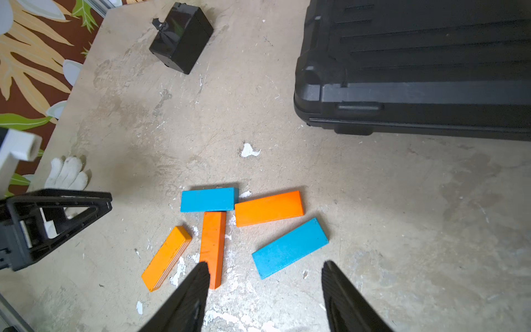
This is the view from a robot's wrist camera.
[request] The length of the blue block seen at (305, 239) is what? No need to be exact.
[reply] approximately 4 inches
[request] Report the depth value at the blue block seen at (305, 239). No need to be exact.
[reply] approximately 9 inches
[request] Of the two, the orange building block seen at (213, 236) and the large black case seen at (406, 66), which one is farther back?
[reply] the orange building block
